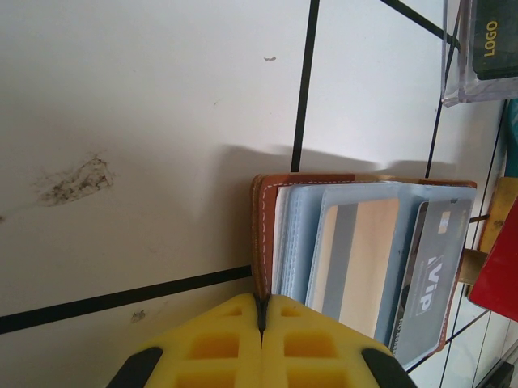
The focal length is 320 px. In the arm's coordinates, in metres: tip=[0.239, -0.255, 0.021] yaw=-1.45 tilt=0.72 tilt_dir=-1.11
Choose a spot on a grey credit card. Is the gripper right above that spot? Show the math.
Grey credit card: at (443, 218)
Spot straight below the gripper: (235, 293)
Gap right in the image ~ 0.104 m
Gap up in the image ~ 0.010 m
Image right, in the arm's axes = (cos(yaw), sin(yaw)) = (cos(-1.45), sin(-1.45)) = (0.121, -0.993)
Image up, in the arm's axes = (-sin(yaw), cos(yaw)) = (0.993, 0.121)
Move = gap right * image right + gap up * image up = 0.104 * (0.121, -0.993) + 0.010 * (0.993, 0.121) = (0.023, -0.102) m
Goal = tip + move = (0.239, -0.255) + (0.023, -0.102) = (0.262, -0.357) m
Length of the move = sqrt(0.023**2 + (-0.102)**2) = 0.105 m
Lined up (within 0.02 m)? 0.105 >= 0.02, so no
